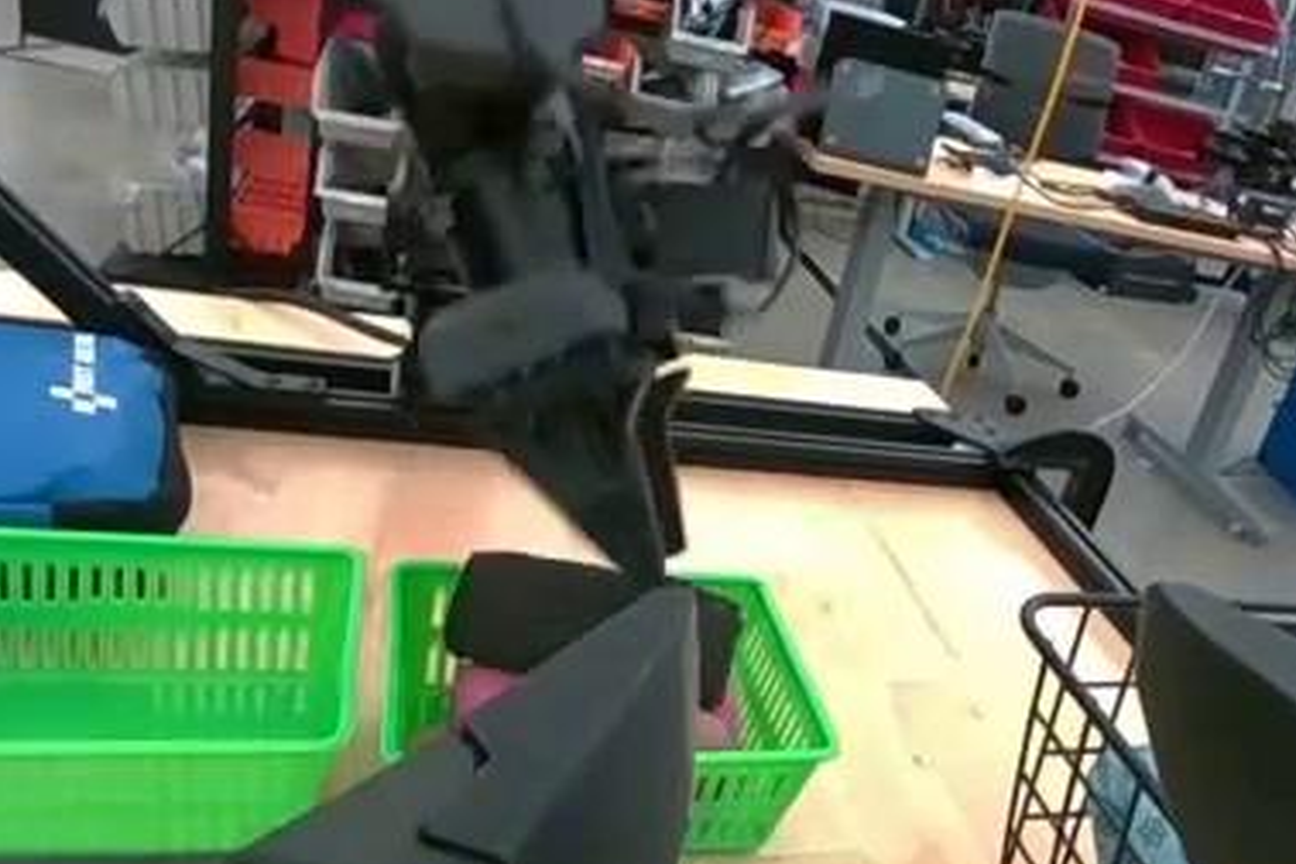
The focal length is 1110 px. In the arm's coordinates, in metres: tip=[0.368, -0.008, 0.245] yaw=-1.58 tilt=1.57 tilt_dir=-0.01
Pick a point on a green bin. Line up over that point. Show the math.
Green bin: at (42, 694)
Where the gripper would land: below the picture
Gap right in the picture: about -0.245 m
Gap up in the picture: about 0.235 m
Picture right, in the arm's axes = (cos(yaw), sin(yaw)) = (cos(-1.58), sin(-1.58)) = (-0.009, -1.000)
Picture up, in the arm's axes = (-sin(yaw), cos(yaw)) = (1.000, -0.009)
Move = gap right * picture right + gap up * picture up = -0.245 * (-0.009, -1.000) + 0.235 * (1.000, -0.009) = (0.237, 0.243) m
Target = tip + move = (0.368, -0.008) + (0.237, 0.243) = (0.605, 0.235) m
Distance to move = sqrt(0.237^2 + 0.243^2) = 0.339 m
Lined up already (within 0.02 m)? 0.339 >= 0.02, so no
